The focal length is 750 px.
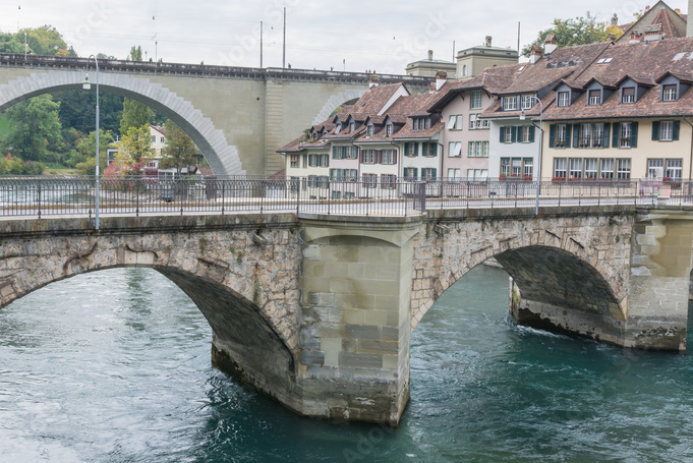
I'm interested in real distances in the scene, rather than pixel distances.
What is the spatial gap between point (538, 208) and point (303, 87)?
34.5 meters

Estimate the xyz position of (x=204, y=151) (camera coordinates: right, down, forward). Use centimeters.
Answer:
(-1090, -615, 5699)

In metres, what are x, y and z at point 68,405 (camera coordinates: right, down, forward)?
(-8.07, 5.05, 21.52)

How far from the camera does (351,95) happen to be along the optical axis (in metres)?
60.7

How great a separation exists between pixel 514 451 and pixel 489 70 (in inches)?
1388

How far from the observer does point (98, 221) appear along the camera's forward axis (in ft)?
54.2

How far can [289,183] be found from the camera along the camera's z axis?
71.0ft

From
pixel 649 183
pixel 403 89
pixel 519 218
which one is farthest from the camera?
pixel 403 89

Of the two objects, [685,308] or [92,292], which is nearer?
[685,308]

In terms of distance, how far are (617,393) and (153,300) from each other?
2163 cm

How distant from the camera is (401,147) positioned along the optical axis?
52.8 m

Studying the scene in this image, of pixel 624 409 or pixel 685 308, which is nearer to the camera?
pixel 624 409

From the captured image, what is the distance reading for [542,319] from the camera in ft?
109

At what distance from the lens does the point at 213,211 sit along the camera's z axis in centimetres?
1950

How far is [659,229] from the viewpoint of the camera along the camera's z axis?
2963cm

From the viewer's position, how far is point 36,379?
77.3 feet

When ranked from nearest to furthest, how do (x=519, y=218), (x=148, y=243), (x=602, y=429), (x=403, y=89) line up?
1. (x=148, y=243)
2. (x=602, y=429)
3. (x=519, y=218)
4. (x=403, y=89)

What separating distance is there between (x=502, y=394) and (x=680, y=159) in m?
18.0

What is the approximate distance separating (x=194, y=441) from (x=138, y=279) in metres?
24.5

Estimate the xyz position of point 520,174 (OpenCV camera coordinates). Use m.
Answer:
(10.12, -3.32, 44.09)

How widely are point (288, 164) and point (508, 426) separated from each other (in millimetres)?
39730

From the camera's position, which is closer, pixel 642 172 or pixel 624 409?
pixel 624 409

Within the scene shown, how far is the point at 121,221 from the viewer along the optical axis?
17.0 metres
